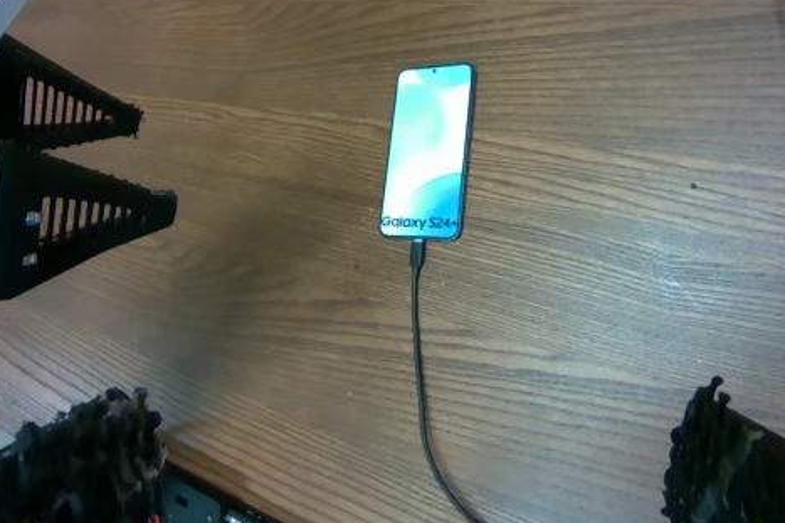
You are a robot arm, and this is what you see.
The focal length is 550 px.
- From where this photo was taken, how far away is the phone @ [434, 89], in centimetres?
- 49.0 cm
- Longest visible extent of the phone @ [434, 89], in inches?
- 6.2 in
